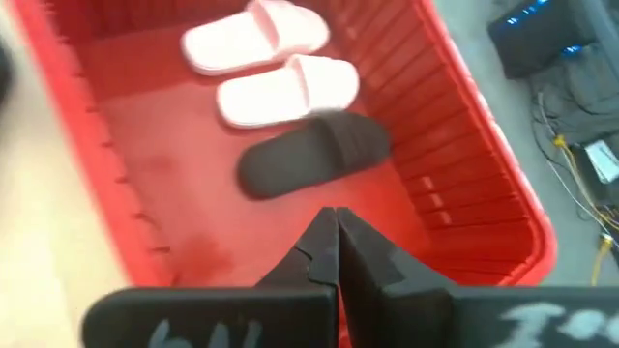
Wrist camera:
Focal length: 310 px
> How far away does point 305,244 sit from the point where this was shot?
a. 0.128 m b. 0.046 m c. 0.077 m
c. 0.077 m
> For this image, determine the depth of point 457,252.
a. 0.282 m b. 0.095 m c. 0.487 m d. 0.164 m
c. 0.487 m
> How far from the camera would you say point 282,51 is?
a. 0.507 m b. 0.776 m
a. 0.507 m
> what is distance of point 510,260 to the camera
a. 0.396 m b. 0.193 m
a. 0.396 m
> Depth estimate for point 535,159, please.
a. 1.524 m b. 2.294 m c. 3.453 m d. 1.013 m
b. 2.294 m
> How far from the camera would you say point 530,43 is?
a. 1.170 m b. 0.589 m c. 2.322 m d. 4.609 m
c. 2.322 m
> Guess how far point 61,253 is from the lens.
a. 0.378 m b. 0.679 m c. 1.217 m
a. 0.378 m
